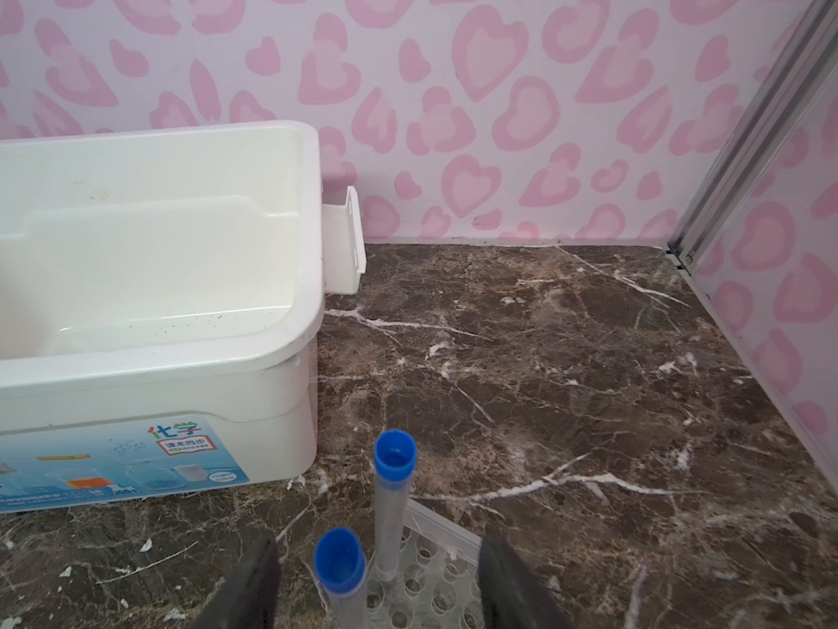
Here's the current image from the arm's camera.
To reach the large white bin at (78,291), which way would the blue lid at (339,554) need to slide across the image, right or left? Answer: Left.
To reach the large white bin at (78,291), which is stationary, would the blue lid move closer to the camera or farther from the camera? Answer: Farther.
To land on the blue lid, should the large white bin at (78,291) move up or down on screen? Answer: Down.
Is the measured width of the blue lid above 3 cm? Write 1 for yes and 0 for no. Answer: 0
